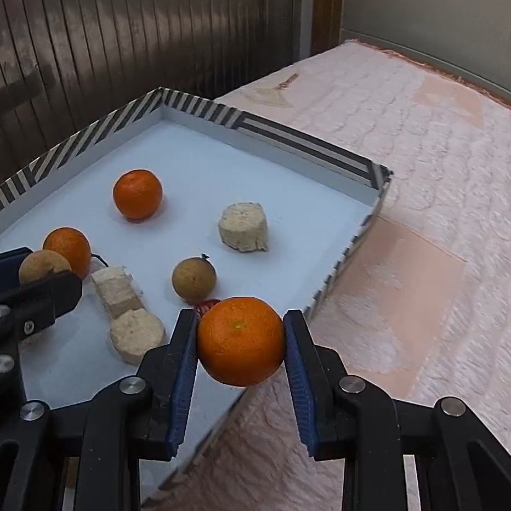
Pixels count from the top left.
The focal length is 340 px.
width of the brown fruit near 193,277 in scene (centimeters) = 2.3
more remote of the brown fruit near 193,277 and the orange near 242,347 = brown fruit
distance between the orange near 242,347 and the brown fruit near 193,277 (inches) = 2.9
